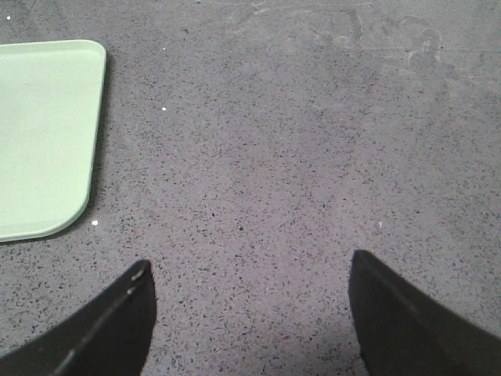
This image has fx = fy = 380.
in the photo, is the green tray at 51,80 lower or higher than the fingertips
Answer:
Higher
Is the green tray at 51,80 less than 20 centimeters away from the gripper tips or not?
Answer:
Nope
